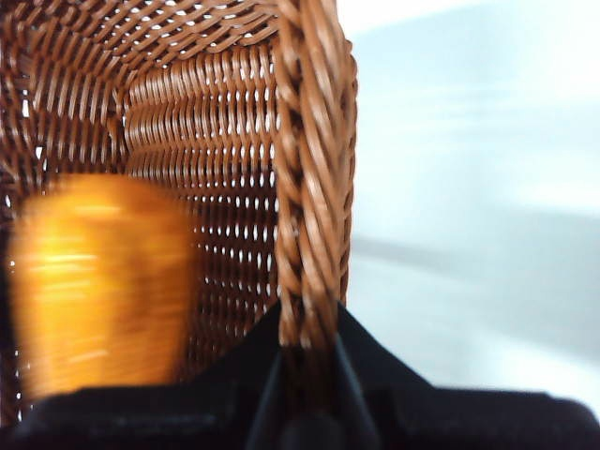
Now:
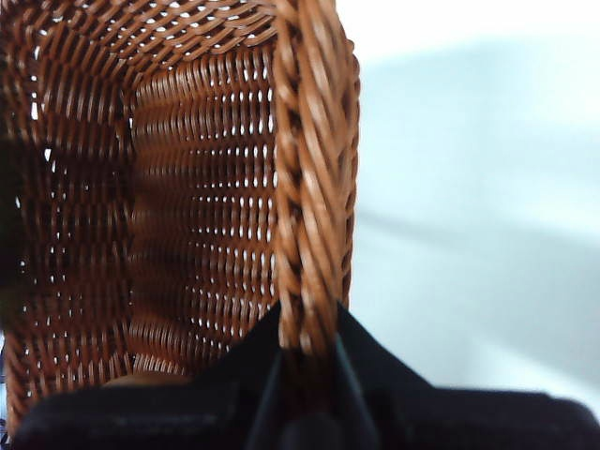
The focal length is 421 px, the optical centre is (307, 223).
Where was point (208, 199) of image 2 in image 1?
moved
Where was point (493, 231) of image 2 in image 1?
[388, 234]
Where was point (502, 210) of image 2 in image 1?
[393, 215]
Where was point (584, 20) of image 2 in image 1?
[444, 35]
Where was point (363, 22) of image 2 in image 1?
hidden
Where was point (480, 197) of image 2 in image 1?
[375, 205]
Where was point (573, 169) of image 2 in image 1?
[445, 171]
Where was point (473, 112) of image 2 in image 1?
[364, 130]
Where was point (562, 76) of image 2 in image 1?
[429, 89]
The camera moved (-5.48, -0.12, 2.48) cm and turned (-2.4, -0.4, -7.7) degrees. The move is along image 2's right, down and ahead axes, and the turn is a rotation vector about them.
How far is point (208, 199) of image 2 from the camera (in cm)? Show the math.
Same point in image 1: it moved, so can't triangulate
Depth by eye: about 21.4 cm
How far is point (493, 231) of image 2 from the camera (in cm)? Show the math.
Same point in image 1: (388, 234)
Lens distortion: small
Without the rotation = (388, 234) rotated by (2.4, 0.4, 7.7) degrees = (390, 227)
Parallax in x = 390 - 493 = -103 px
Pixels from centre = 390 - 307 = 83 px
Depth = (focal length * move right - pixels from centre * move ahead) / parallax = (421 * (-5.48) - 83 * 2.48) / (-103) = (-2307.08 - 205.84) / (-103) = -2512.92 / (-103) = 24.4 cm
